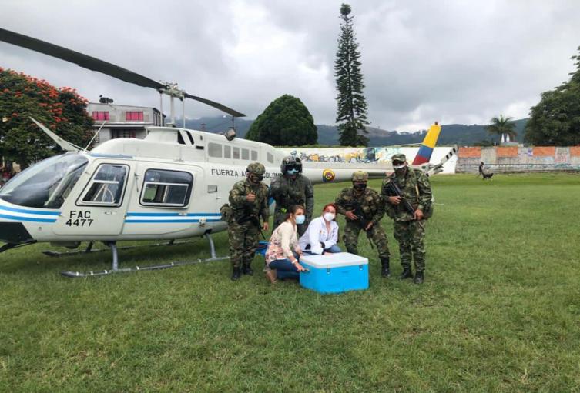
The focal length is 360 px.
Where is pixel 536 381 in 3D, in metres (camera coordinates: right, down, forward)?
(2.13, 1.60, 3.16)

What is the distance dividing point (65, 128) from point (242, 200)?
60.1 feet

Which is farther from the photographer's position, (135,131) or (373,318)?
(135,131)

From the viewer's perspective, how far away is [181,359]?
3.56m

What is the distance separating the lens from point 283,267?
584cm

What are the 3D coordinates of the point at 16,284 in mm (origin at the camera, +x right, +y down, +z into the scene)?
(-4356, 1411, 5812)

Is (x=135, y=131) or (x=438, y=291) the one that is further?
(x=135, y=131)

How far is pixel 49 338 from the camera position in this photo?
4.01 metres

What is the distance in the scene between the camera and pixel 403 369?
333 centimetres

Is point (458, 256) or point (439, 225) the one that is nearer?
point (458, 256)

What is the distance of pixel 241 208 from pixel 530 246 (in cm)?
654

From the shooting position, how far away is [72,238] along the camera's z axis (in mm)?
6254

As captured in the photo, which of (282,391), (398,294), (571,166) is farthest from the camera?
(571,166)

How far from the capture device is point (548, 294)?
5.15 meters

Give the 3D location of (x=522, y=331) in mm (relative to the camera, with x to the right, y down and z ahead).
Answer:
(2600, 1507, 4078)

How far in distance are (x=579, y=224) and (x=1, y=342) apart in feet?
44.0

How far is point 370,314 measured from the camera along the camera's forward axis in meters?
4.57

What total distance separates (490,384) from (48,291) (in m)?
5.87

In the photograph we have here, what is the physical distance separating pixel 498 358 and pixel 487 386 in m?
0.54

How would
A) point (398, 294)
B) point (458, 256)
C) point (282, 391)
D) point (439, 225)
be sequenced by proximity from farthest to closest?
point (439, 225) > point (458, 256) > point (398, 294) > point (282, 391)

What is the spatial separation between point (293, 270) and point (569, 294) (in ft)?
12.9

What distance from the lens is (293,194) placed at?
7.08m

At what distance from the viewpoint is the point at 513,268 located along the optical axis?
6.53 meters
